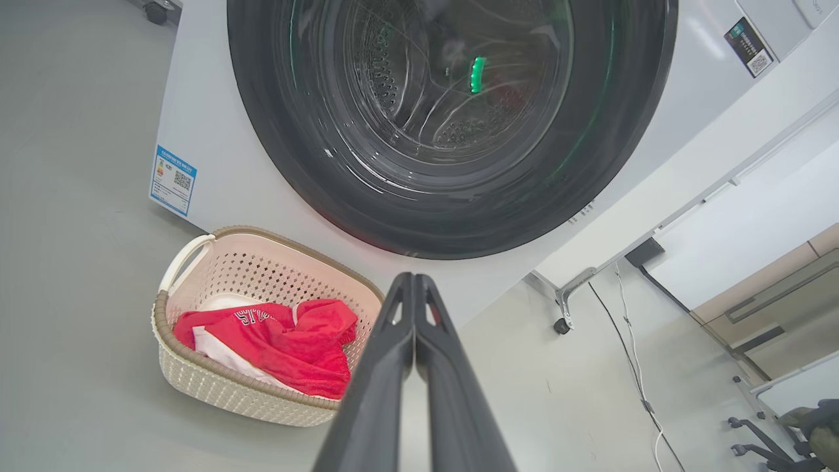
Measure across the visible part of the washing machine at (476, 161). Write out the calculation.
Actual span ≈ 64.9 cm
Edge pixels: (153, 161), (664, 161)
Span in the image = 664 − 153 = 511 px
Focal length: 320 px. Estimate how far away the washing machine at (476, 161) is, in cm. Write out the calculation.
Distance = focal length × actual span / span in the image = 320 × 64.9 / 511 = 40.6 cm
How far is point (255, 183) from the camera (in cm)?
42.5
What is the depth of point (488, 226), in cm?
38.4
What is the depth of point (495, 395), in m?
0.754
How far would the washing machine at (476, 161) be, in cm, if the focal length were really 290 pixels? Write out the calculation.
Distance = focal length × actual span / span in the image = 290 × 64.9 / 511 = 36.8 cm
